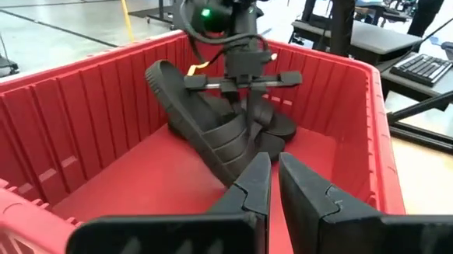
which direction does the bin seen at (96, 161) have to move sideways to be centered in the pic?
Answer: right
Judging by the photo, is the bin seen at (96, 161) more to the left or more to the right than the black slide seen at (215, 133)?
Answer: left
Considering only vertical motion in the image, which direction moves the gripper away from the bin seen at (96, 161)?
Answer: up
